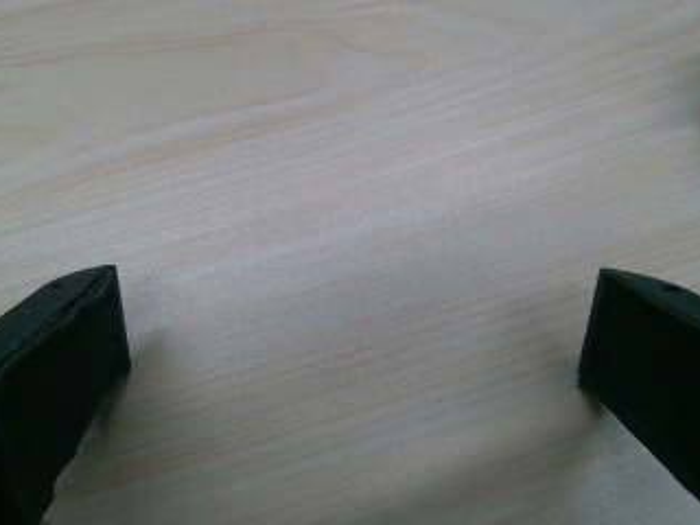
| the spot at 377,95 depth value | 131mm |
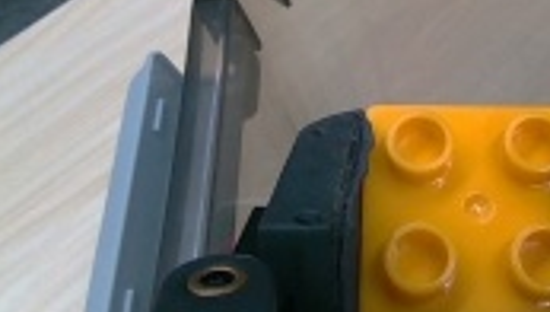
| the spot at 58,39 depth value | 383mm |
